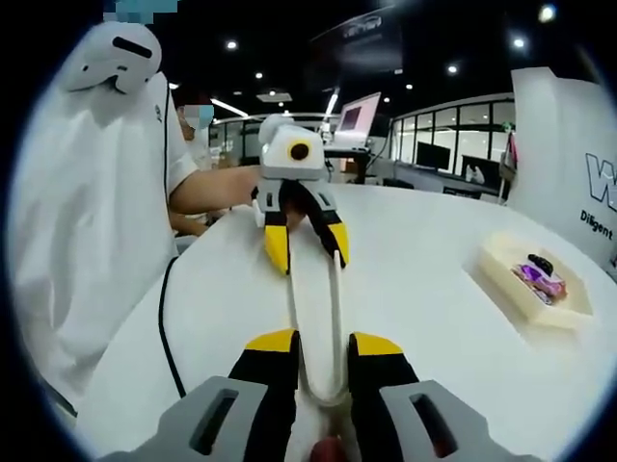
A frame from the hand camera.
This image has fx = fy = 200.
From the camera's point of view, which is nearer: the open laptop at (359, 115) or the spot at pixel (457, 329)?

spot at pixel (457, 329)

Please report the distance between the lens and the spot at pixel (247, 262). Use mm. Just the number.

210

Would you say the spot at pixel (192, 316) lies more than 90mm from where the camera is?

Yes.

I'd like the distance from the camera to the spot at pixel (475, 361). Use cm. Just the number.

9.4

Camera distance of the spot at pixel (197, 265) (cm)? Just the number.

19.7

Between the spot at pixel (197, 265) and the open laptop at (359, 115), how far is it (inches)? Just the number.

33.1

